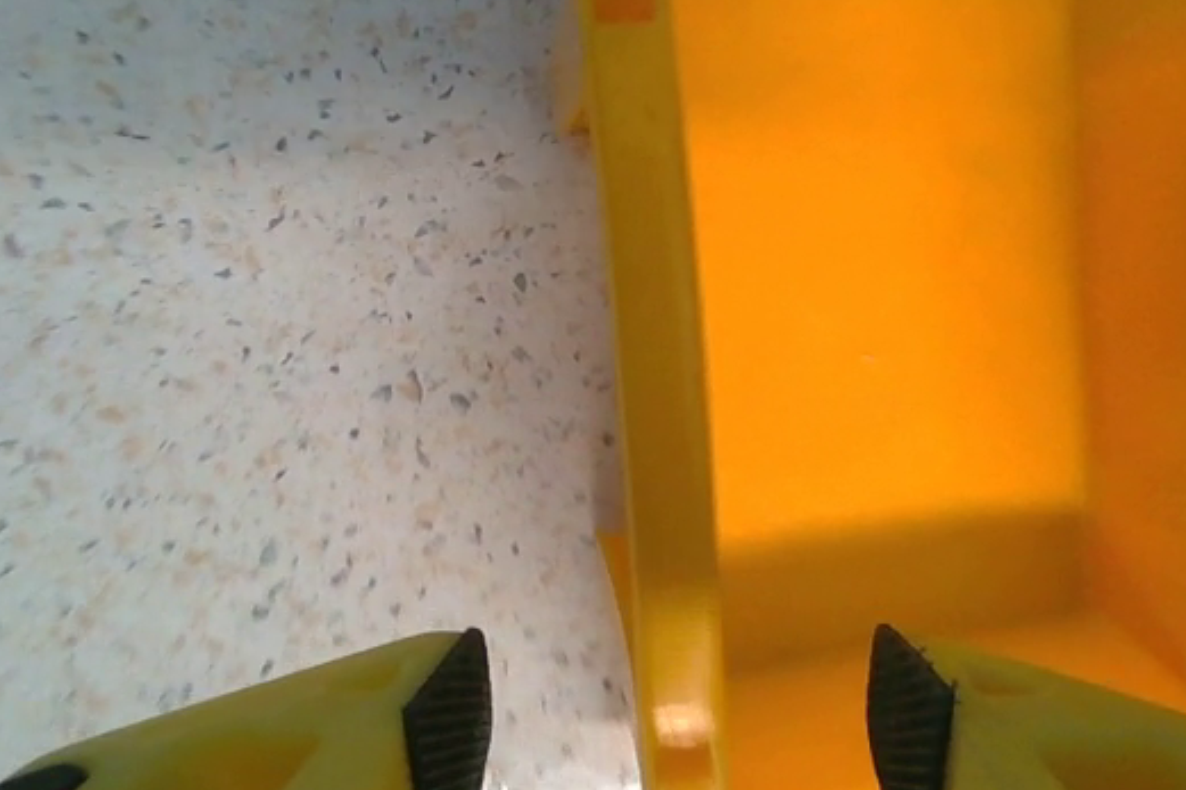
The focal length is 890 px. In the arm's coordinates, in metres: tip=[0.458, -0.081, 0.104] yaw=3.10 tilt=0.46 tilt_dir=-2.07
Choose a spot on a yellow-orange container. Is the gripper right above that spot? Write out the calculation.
Yellow-orange container: pixel (995, 110)
Spot straight below the gripper: (668, 652)
Offset right in the image ≈ 0.083 m
Offset up in the image ≈ 0.078 m
Image right, in the arm's axes = (cos(yaw), sin(yaw)) = (cos(3.10), sin(3.10)) = (-0.999, 0.042)
Image up, in the arm's axes = (-sin(yaw), cos(yaw)) = (-0.042, -0.999)
Move = offset right × image right + offset up × image up = 0.083 × (-0.999, 0.042) + 0.078 × (-0.042, -0.999) = (-0.086, -0.074) m
New position = tip + move = (0.458, -0.081) + (-0.086, -0.074) = (0.372, -0.155) m
Distance to move = √((-0.086)² + (-0.074)²) = 0.113 m
Lined up (within 0.02 m)? 0.113 ≥ 0.02, so no
